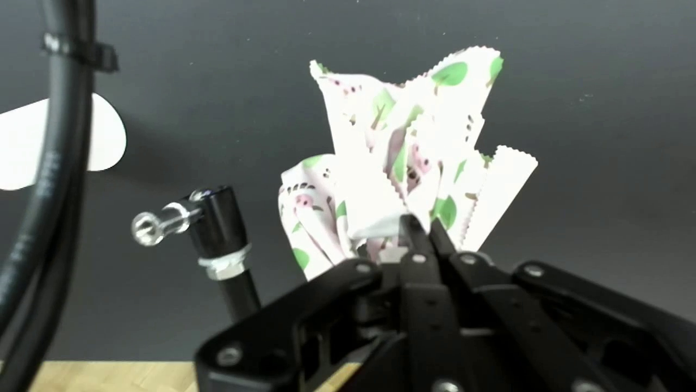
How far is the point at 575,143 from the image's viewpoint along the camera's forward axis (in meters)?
0.414

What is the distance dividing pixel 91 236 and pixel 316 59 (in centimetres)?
35.0

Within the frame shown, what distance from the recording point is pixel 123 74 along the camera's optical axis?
41.4 cm

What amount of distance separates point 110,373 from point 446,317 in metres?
1.872

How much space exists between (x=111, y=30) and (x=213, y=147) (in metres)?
0.148

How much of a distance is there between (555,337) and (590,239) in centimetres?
43.2

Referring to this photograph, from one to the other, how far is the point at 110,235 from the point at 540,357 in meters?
0.525

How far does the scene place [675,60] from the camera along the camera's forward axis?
381 mm

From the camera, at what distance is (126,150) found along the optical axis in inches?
17.52

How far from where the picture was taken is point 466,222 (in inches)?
6.80

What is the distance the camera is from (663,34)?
37.3 centimetres

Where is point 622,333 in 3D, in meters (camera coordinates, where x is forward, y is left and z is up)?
(0.100, -0.068, -0.034)

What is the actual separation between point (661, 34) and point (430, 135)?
1.149 feet

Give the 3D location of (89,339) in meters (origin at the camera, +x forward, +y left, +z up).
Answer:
(0.551, 0.360, -0.195)

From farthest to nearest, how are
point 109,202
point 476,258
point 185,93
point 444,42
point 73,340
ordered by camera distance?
1. point 73,340
2. point 109,202
3. point 185,93
4. point 444,42
5. point 476,258

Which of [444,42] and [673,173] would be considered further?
[673,173]

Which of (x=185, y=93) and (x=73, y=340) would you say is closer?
(x=185, y=93)

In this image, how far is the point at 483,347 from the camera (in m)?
0.092

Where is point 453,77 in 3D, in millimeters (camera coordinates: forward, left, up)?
(176, -45, 53)

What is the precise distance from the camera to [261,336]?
91mm

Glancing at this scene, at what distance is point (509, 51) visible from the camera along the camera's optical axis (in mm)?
385

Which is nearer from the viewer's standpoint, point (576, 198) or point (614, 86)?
point (614, 86)

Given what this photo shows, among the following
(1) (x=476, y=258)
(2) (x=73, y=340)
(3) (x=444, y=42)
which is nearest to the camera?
(1) (x=476, y=258)
